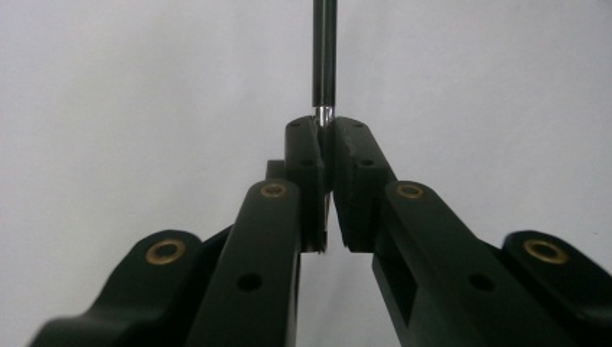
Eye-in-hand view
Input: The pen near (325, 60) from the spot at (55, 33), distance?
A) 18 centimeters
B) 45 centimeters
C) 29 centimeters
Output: A
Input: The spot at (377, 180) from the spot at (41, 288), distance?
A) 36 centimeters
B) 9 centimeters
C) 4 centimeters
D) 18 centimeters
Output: D
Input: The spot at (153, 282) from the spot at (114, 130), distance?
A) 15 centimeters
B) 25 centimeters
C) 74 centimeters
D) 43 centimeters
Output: A
